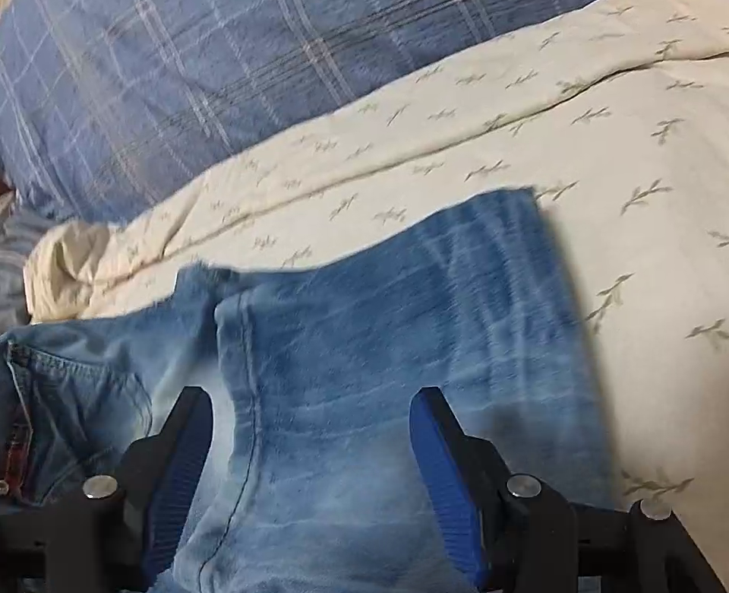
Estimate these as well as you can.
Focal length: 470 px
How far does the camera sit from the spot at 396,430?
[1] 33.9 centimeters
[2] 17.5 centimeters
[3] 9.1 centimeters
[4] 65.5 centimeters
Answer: 2
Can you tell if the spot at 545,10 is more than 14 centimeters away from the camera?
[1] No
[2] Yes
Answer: 2
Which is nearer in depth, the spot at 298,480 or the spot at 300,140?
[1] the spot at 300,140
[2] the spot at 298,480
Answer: 2
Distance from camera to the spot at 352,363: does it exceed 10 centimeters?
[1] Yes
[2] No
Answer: 1
